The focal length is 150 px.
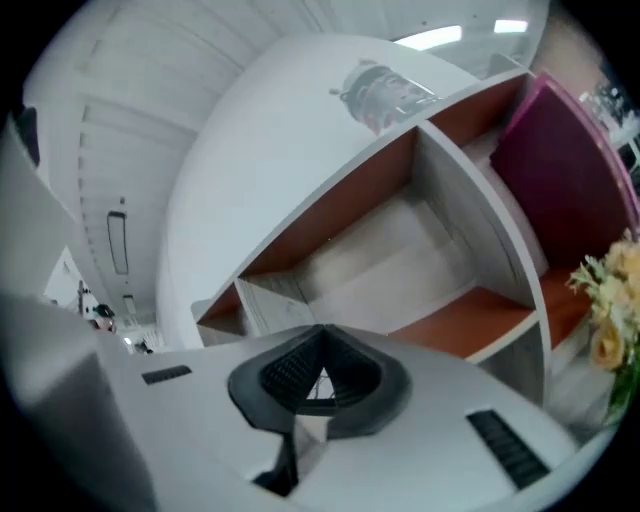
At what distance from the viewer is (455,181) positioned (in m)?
0.114

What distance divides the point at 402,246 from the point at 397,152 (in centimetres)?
14.2

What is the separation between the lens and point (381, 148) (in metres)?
0.122

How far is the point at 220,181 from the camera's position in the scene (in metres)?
0.512

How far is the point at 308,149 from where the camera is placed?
1.025 feet

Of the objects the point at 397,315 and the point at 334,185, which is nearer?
the point at 334,185

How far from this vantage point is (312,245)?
0.264 m

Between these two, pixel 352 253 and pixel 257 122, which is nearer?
pixel 352 253

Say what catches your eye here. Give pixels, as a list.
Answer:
- clear bottle (385, 93)
- magenta panel (570, 171)

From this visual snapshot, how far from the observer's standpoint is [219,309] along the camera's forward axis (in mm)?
339

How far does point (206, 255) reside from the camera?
557 millimetres

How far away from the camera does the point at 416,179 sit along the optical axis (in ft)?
0.626

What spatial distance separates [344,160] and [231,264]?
448mm

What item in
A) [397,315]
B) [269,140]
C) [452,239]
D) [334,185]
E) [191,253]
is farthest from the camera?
[191,253]

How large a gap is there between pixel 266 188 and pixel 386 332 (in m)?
0.432

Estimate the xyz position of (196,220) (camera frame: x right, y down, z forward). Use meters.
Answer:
(-0.653, -0.169, 0.632)

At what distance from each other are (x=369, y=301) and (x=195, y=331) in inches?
42.41

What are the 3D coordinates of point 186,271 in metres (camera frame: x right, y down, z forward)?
(-0.828, 0.109, 0.724)
